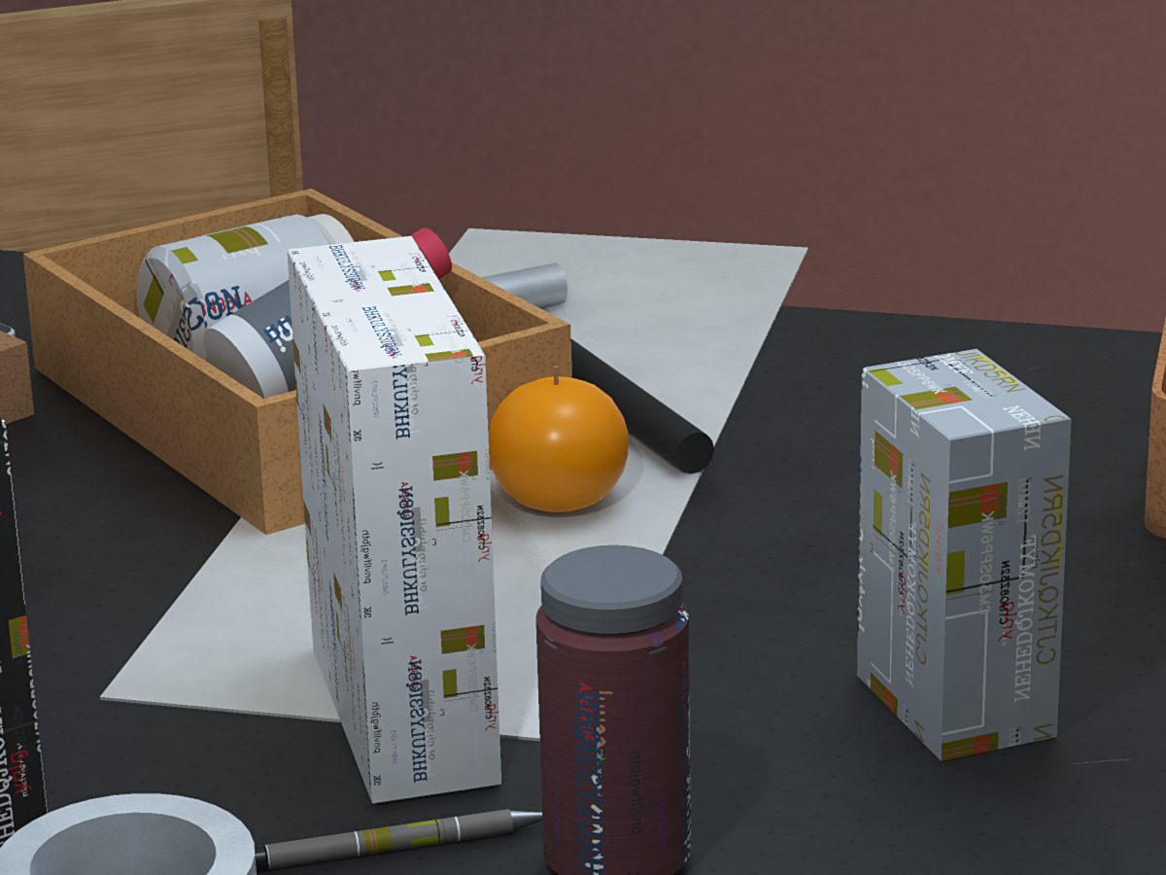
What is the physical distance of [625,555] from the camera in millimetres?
1275

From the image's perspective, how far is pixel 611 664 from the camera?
124.0 centimetres

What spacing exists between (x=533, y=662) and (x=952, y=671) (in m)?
0.224

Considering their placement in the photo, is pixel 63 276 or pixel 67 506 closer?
pixel 67 506

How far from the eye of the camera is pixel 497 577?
5.161 ft

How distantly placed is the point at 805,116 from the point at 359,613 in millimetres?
4090

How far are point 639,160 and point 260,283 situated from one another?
3372mm

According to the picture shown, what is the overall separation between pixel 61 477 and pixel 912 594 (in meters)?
0.552

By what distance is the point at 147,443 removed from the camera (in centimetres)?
173.5

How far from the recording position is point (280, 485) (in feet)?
5.320

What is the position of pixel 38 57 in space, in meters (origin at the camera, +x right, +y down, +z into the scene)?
(-0.522, -0.364, 2.883)

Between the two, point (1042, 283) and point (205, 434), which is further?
point (1042, 283)

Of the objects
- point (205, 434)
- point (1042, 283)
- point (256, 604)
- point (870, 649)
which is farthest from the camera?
point (1042, 283)

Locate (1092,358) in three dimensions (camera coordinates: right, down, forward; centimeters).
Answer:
(31.1, -4.8, 183.6)

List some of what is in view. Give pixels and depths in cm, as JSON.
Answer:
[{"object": "box", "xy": [397, 515], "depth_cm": 130.9}, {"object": "jar", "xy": [614, 713], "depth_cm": 124.9}]

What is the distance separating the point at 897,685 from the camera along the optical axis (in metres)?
1.421

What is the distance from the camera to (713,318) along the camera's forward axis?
6.260 ft

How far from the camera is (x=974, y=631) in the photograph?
1366 mm
